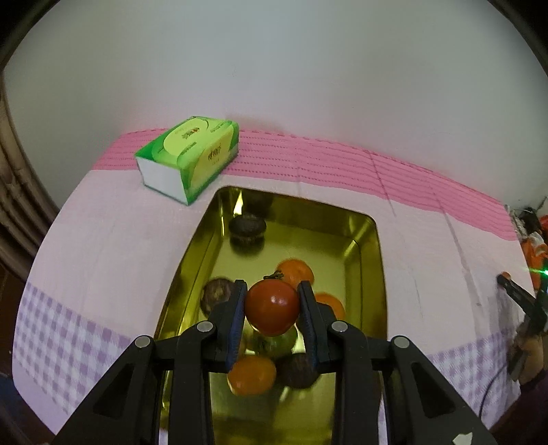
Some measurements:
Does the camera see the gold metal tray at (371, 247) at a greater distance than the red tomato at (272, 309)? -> Yep
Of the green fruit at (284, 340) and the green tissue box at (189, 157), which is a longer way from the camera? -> The green tissue box
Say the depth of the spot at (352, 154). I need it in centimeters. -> 37.1 centimetres
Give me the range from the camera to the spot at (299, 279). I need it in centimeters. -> 18.2 centimetres
